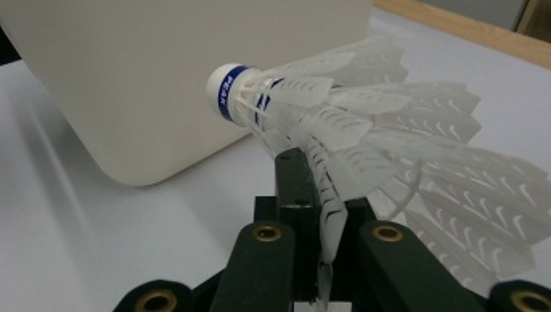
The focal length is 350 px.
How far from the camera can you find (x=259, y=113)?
137 mm

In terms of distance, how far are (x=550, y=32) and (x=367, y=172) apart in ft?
5.98

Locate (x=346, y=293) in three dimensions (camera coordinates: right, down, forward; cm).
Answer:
(1.6, 3.0, 7.7)

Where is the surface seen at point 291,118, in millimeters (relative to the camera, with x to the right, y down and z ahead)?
(6, -14, 128)

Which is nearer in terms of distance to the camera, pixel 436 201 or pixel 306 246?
pixel 306 246

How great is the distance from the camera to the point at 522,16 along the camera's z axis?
3.938 ft

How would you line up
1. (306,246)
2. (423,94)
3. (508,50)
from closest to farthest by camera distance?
1. (306,246)
2. (423,94)
3. (508,50)

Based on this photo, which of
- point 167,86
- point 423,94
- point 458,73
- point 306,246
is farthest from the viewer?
point 458,73

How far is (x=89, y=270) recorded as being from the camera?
0.666 feet

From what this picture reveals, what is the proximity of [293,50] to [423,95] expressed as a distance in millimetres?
119

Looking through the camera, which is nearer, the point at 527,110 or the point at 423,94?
the point at 423,94

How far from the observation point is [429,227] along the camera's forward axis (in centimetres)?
12.5

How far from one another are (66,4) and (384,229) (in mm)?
157

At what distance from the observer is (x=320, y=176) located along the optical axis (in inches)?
3.75

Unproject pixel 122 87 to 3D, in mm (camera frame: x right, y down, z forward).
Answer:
(-81, -36, 185)

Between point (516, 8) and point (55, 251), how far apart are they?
4.884 ft

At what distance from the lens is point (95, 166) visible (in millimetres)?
266

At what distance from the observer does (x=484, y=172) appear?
0.12m

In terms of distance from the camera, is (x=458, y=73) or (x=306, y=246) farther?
(x=458, y=73)

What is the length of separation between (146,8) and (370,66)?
111mm

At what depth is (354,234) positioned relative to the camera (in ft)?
0.26

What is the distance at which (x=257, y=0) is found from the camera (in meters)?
0.20

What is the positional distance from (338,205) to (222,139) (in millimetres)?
178
